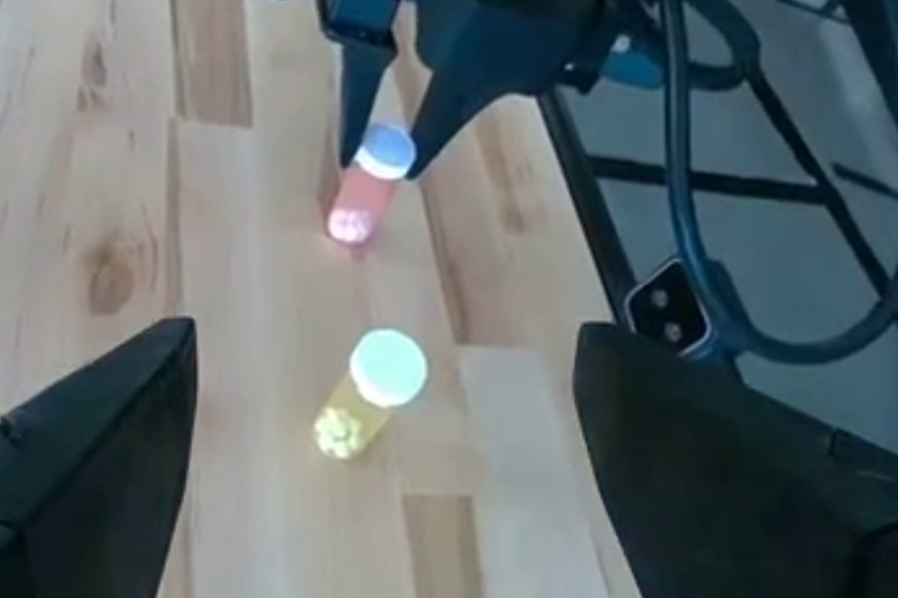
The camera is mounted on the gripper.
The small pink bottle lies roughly 258 mm from the fingertips.
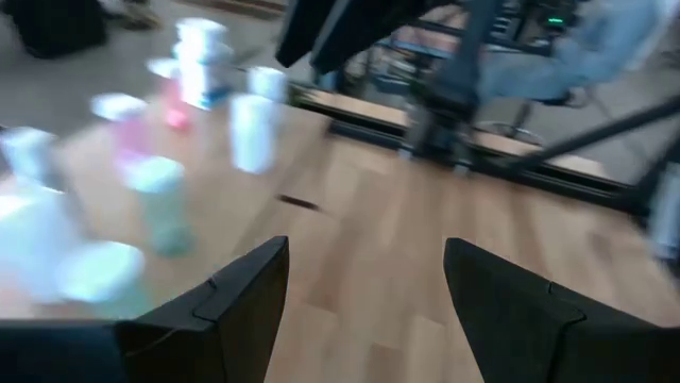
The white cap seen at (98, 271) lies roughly 117 mm from the fingertips.
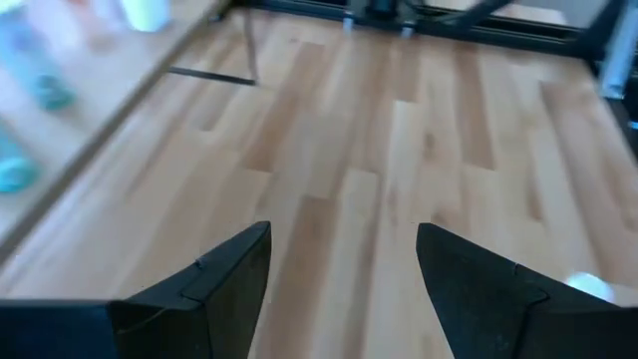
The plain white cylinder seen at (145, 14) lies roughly 273 mm from the fingertips.
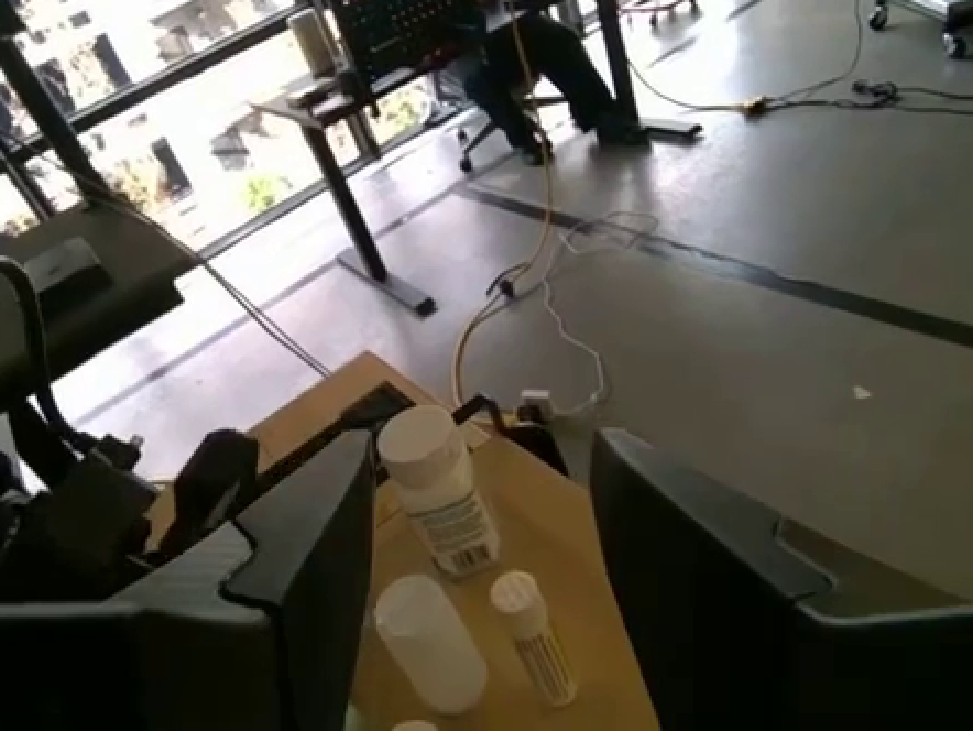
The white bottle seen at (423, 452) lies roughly 230 mm from the fingertips.
